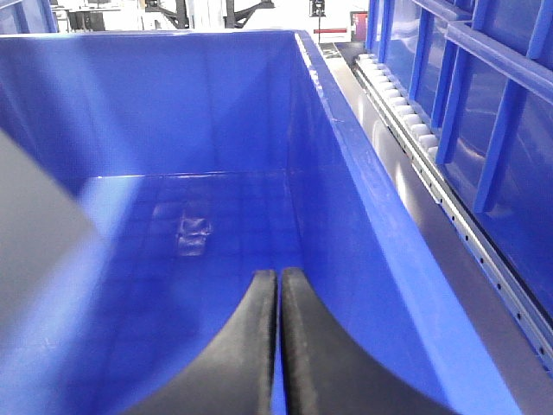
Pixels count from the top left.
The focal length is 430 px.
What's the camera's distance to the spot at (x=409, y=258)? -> Around 0.167 m.
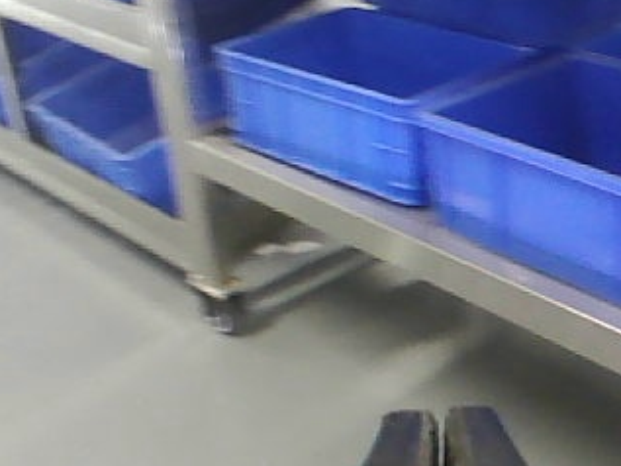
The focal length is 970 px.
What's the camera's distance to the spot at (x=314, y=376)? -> Around 1.510 m.
